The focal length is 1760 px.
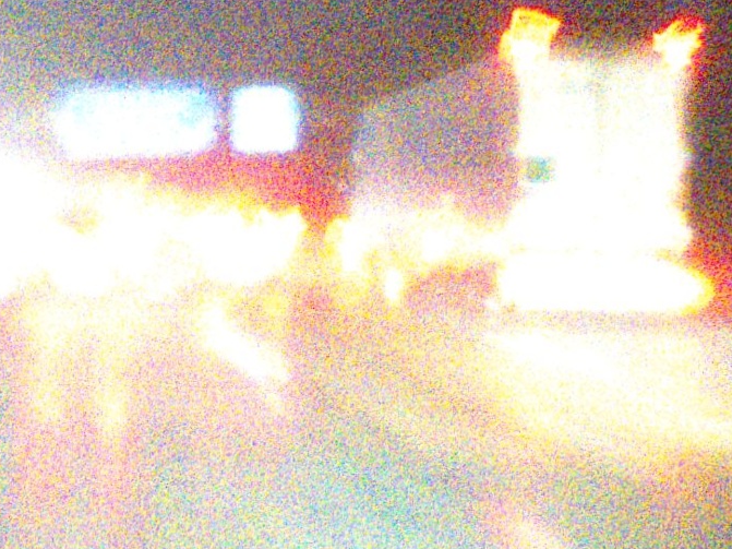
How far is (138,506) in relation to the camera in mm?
9331

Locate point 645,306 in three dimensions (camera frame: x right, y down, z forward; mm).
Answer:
(3923, 414, 25799)

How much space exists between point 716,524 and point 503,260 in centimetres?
1615

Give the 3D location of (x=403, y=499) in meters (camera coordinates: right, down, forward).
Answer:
(0.20, 1.19, 9.95)

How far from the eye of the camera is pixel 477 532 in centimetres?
907

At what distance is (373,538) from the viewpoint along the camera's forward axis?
342 inches

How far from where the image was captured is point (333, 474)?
35.9 ft

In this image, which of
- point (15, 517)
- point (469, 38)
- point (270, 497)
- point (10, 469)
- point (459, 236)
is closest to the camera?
point (15, 517)

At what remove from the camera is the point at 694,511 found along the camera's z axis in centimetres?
969

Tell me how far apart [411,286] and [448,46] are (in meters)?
11.4

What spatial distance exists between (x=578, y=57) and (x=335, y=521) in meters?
17.2

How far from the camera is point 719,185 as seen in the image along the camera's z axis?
25969 millimetres

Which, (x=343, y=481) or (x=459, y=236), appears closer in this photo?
(x=343, y=481)

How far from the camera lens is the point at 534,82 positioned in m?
25.5

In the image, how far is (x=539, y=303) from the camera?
25.7m

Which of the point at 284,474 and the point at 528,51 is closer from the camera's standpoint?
the point at 284,474

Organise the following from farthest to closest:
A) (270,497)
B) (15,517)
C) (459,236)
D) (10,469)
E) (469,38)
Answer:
(459,236)
(469,38)
(10,469)
(270,497)
(15,517)

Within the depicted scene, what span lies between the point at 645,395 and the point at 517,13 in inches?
216

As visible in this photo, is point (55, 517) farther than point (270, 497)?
No

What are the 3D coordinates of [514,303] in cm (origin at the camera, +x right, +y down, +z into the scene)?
(211, 40, 2581)

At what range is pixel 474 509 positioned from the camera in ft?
31.9

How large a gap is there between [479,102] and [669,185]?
9.65 ft

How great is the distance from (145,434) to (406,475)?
96.5 inches
